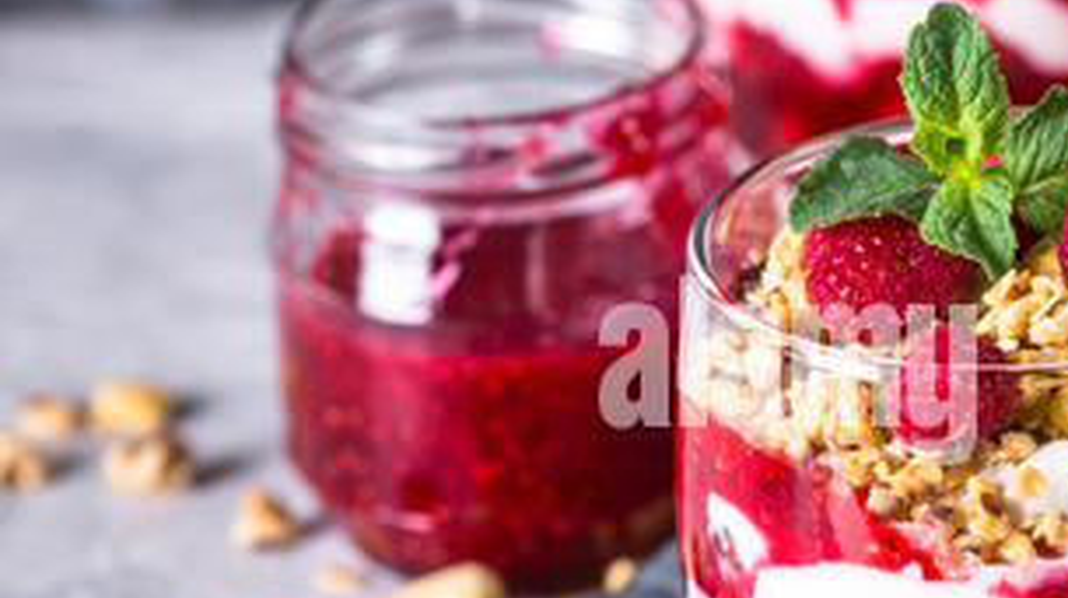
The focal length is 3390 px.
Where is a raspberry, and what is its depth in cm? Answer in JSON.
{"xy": [880, 278], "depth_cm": 41.6}
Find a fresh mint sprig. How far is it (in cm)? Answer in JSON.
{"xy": [999, 145], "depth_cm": 42.9}
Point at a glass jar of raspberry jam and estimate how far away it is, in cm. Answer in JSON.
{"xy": [488, 250], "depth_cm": 52.5}
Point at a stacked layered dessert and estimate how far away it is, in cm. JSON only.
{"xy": [1010, 477], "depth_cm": 40.2}
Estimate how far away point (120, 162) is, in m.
0.686
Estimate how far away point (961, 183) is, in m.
0.425
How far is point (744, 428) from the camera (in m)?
0.420
